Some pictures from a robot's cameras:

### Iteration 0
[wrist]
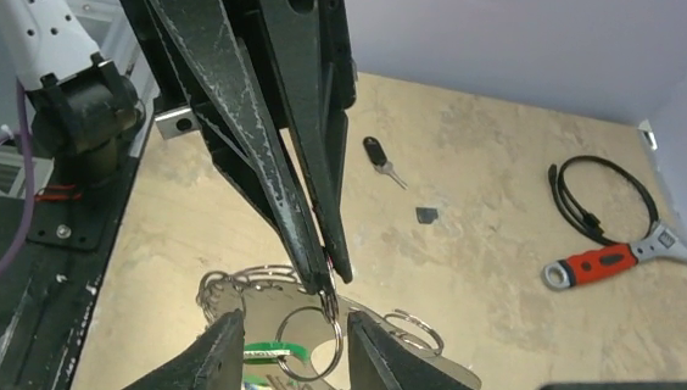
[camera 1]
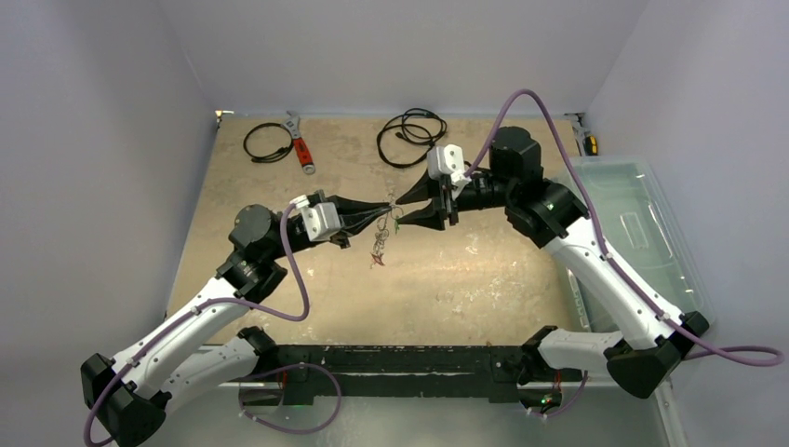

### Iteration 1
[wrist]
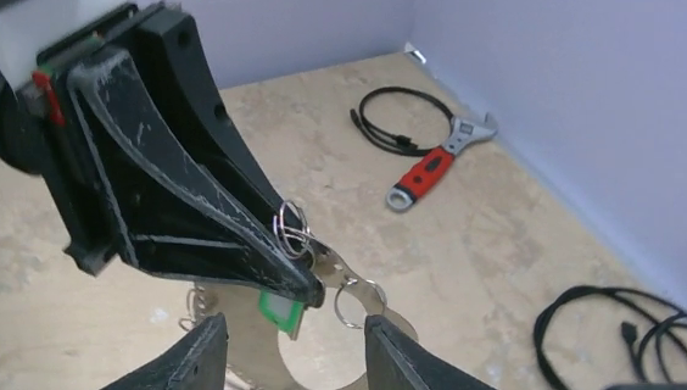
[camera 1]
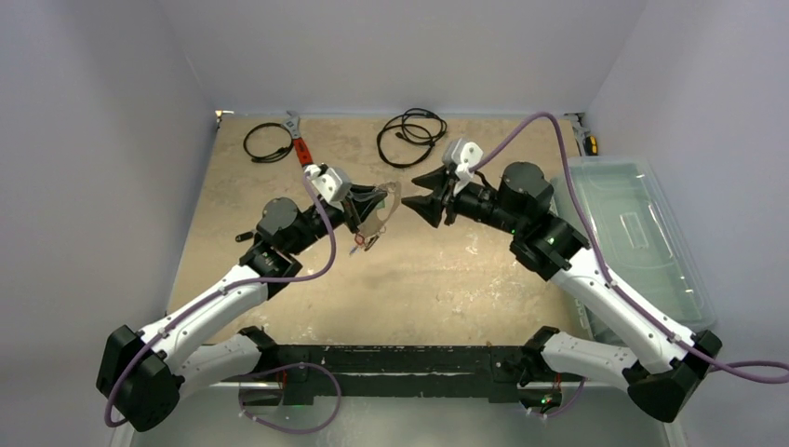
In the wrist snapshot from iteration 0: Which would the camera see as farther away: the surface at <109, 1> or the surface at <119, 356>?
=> The surface at <109, 1>.
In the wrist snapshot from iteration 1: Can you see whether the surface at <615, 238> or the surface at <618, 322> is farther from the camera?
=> The surface at <615, 238>.
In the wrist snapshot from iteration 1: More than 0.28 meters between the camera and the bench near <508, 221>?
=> Yes.
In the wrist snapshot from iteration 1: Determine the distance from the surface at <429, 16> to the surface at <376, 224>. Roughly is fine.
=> About 0.43 meters.
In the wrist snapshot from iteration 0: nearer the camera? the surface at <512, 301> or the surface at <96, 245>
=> The surface at <96, 245>.
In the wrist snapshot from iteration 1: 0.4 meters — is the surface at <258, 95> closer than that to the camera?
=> No.
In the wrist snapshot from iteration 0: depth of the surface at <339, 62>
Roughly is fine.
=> About 0.20 meters.
